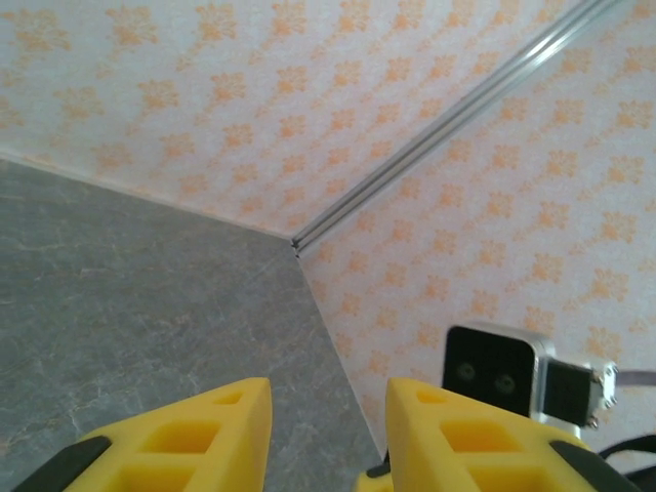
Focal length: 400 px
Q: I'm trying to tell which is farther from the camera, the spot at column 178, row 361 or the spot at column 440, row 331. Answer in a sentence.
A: Seen from the camera, of the spot at column 178, row 361 and the spot at column 440, row 331 the further one is the spot at column 440, row 331.
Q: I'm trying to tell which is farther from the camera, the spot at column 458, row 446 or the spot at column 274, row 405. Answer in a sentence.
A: Seen from the camera, of the spot at column 458, row 446 and the spot at column 274, row 405 the further one is the spot at column 274, row 405.
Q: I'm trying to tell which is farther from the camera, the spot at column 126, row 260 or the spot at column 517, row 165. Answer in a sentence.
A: Seen from the camera, of the spot at column 126, row 260 and the spot at column 517, row 165 the further one is the spot at column 517, row 165.
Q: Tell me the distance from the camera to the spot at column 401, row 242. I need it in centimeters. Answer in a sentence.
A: Seen from the camera, the spot at column 401, row 242 lies at a depth of 85.8 cm.
